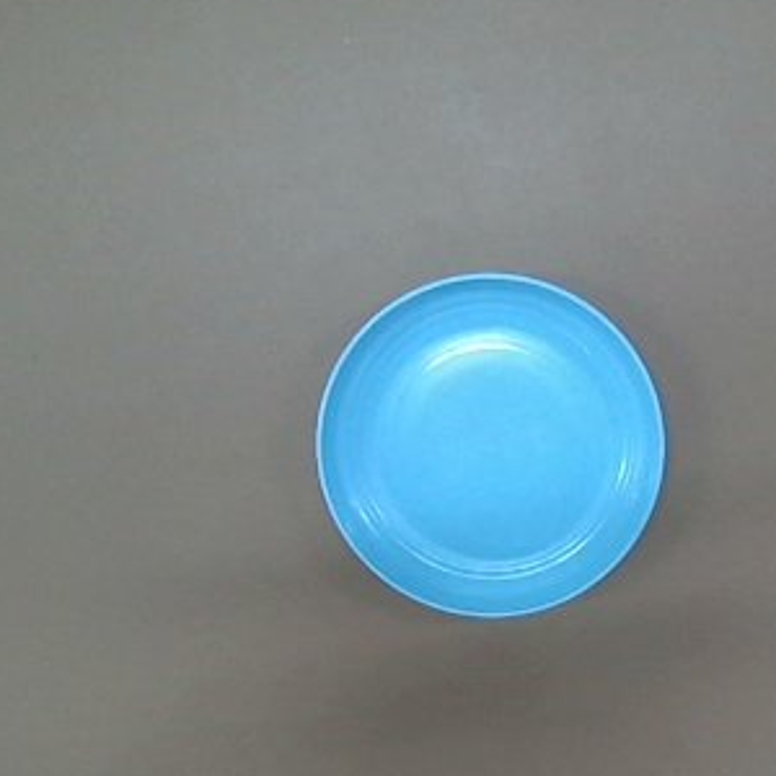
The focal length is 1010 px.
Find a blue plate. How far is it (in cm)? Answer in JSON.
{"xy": [492, 441], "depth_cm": 58.7}
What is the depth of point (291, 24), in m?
0.545
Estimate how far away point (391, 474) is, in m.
0.588
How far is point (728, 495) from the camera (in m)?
0.607
